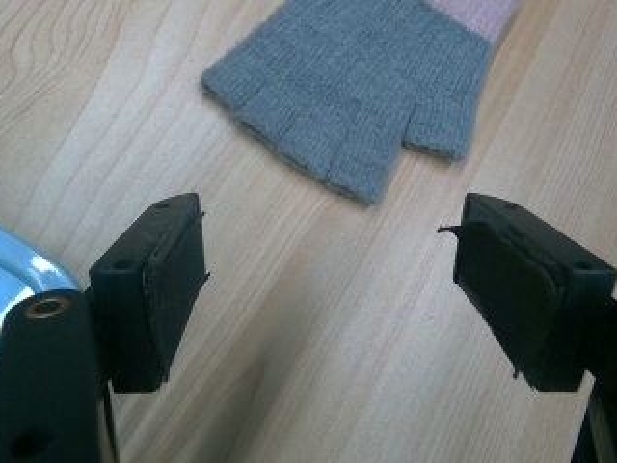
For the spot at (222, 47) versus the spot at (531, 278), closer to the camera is the spot at (531, 278).
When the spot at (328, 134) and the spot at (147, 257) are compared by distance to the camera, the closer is the spot at (147, 257).
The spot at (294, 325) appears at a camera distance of 0.161 meters.
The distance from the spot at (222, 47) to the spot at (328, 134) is 0.065 meters.
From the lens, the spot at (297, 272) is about 0.168 meters away.
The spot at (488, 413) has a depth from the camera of 0.164 meters.
